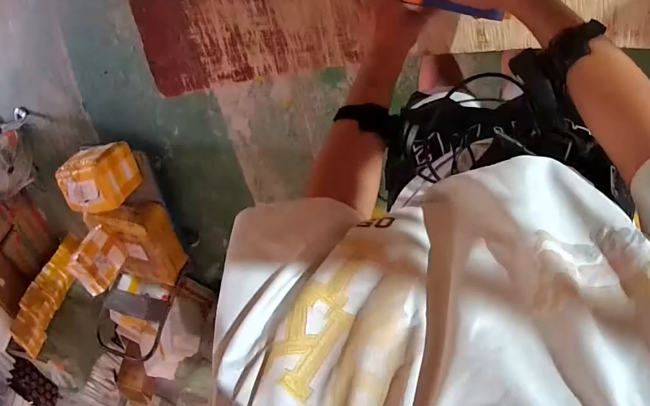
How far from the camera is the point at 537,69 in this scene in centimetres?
34.7

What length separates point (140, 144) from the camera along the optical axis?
1862 mm

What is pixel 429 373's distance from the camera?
21.3 centimetres

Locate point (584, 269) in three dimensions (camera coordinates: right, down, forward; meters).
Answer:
(0.168, 0.048, 0.220)

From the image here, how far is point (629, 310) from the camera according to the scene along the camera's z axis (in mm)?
184

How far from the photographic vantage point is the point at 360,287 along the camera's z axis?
30.2cm

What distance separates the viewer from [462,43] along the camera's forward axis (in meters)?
0.599

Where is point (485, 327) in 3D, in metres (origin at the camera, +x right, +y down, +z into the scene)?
(0.090, 0.075, 0.212)

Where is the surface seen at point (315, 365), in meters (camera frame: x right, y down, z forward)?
(-0.012, 0.108, 0.254)

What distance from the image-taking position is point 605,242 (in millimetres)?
229

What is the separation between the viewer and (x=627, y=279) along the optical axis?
19.6 centimetres

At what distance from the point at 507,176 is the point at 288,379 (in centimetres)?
24.3

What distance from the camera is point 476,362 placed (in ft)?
0.633
